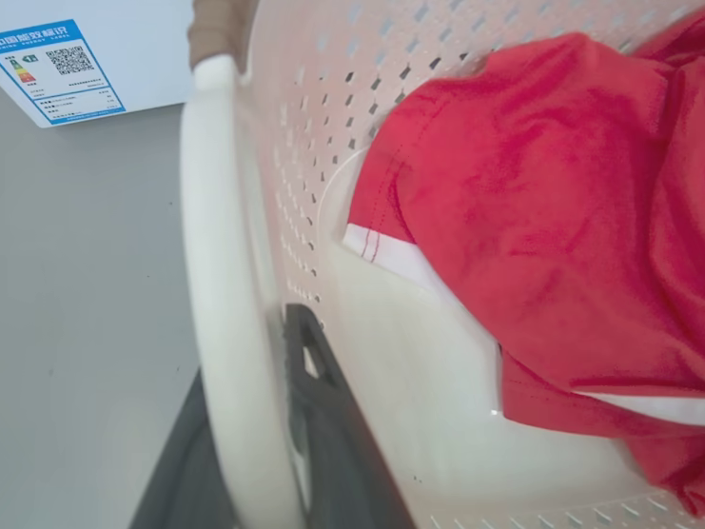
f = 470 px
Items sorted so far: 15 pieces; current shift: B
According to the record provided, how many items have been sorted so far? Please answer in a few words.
15 pieces
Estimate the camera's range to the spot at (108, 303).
~363 millimetres.
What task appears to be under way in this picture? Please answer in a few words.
Handling laundry in a basket
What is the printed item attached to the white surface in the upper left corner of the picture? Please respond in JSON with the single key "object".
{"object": "energy label"}
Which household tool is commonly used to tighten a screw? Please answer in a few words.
A screwdriver
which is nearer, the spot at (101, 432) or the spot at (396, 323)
The spot at (396, 323).
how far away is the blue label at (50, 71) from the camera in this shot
~313 millimetres.
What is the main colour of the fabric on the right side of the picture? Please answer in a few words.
Red
